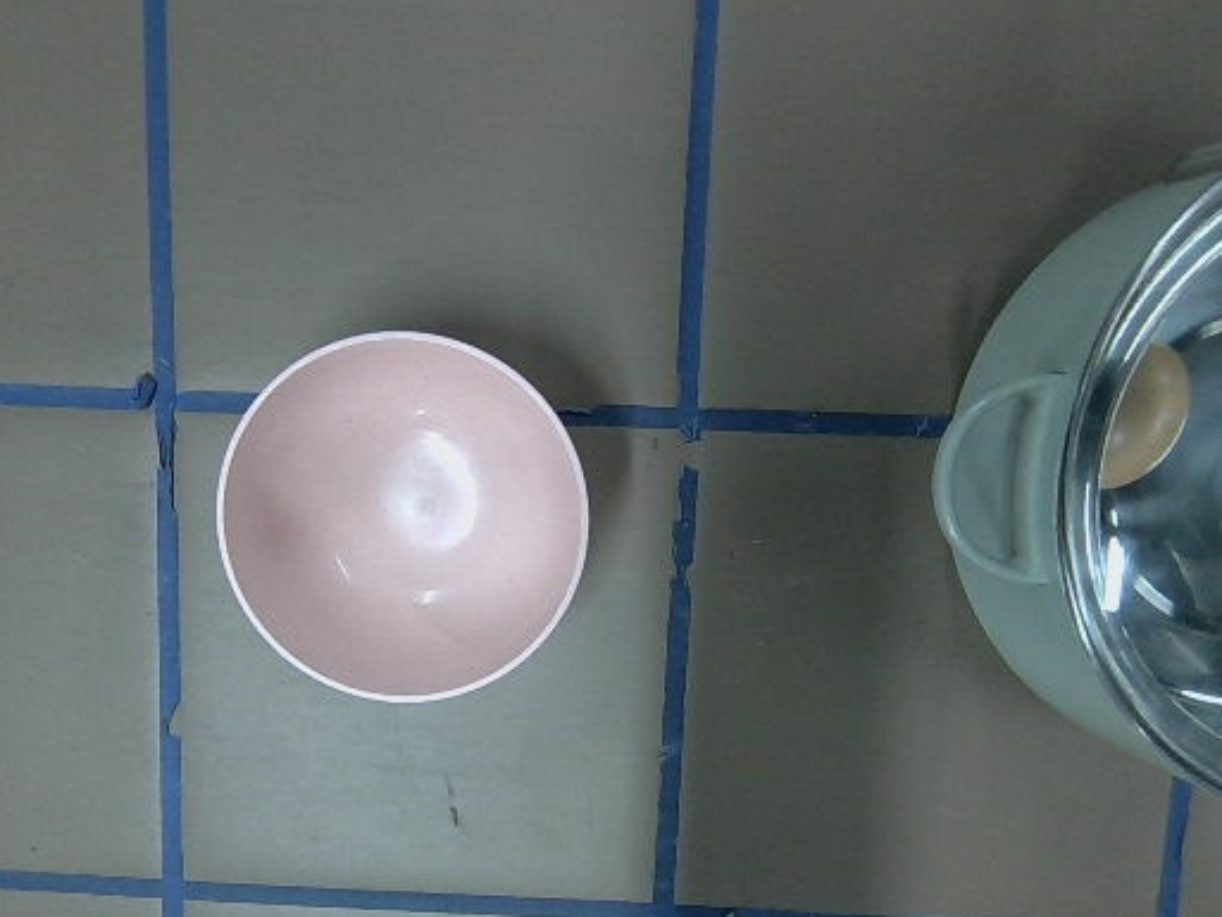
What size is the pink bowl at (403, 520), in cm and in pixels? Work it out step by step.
Real size ≈ 14.9 cm
Opposite edges: (217, 516), (587, 516)
Apparent size = 587 − 217 = 370 px
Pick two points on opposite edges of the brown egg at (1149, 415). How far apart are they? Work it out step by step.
Real size ≈ 5.3 cm
Opposite edges: (1127, 485), (1171, 352)
Apparent size = √((1171 − 1127)² + (485 − 352)²) = 140 px
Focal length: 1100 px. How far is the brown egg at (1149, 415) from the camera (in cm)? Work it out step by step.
Depth = focal length × real size ÷ apparent size = 1100 × 5.3 ÷ 140 = 41.6 cm
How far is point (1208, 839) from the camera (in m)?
0.52
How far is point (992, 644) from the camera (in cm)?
50.7
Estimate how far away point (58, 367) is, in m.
0.50
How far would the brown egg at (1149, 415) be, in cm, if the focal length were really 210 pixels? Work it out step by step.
Depth = focal length × real size ÷ apparent size = 210 × 5.3 ÷ 140 = 8.0 cm
